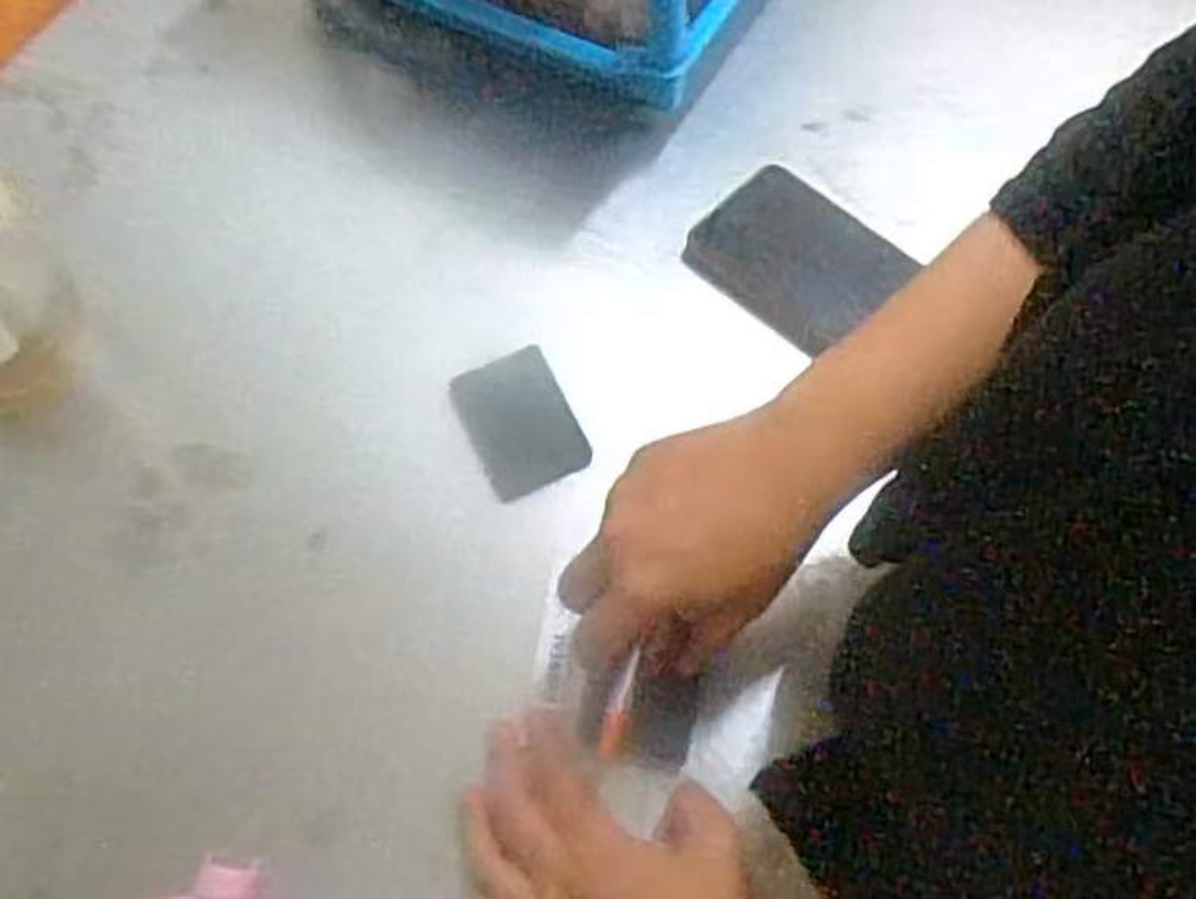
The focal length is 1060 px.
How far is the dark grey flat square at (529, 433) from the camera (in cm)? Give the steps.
Endpoints: (488, 362), (548, 486)
Physical size: about 7.2 cm
Size in the image = sqrt((548 - 488)^2 + (486 - 362)^2) = 138 px
Depth = focal length * physical size / size in the image = 1060 * 7.2 / 138 = 55.3 cm
